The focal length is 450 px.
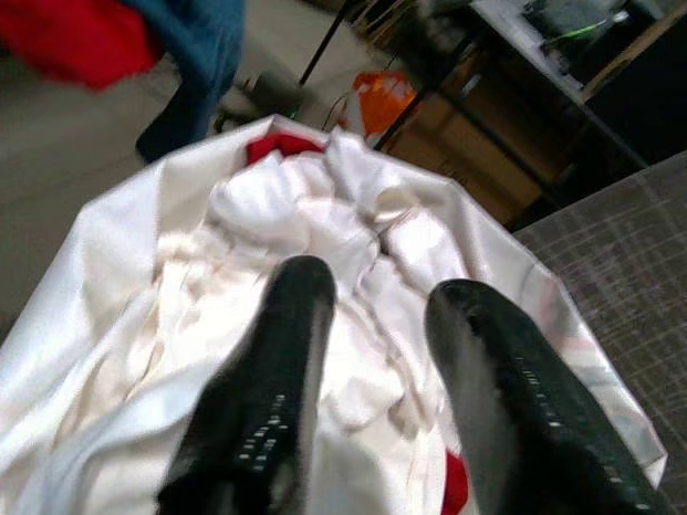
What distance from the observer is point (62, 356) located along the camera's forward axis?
0.168 metres

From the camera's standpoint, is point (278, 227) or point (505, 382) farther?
point (278, 227)

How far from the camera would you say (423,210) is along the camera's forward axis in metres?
0.351

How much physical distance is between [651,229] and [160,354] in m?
0.470

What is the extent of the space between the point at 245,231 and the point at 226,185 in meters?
0.029

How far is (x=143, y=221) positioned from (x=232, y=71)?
0.259 meters

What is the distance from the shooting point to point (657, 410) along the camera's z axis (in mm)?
399

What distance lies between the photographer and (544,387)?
0.207ft

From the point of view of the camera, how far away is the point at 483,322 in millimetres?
78

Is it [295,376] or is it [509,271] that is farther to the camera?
[509,271]

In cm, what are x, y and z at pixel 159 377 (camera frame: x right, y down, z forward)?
(-7.9, 5.2, 19.3)

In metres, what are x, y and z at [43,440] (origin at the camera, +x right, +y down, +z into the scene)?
(-0.102, 0.062, 0.153)

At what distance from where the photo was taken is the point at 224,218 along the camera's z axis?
0.843ft

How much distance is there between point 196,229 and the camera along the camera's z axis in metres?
0.251

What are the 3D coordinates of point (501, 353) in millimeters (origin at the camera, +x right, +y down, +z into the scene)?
(25, 15, 70)

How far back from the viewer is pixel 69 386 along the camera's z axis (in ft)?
0.539

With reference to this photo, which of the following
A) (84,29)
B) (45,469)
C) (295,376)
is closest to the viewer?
(295,376)

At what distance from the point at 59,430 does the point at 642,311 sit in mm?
478

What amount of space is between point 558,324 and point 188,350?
32.2cm

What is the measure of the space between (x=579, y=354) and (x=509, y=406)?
0.349 metres

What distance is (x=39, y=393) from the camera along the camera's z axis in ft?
0.521

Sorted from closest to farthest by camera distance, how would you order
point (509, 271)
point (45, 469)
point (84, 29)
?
point (45, 469) < point (84, 29) < point (509, 271)

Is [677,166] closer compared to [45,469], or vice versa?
[45,469]
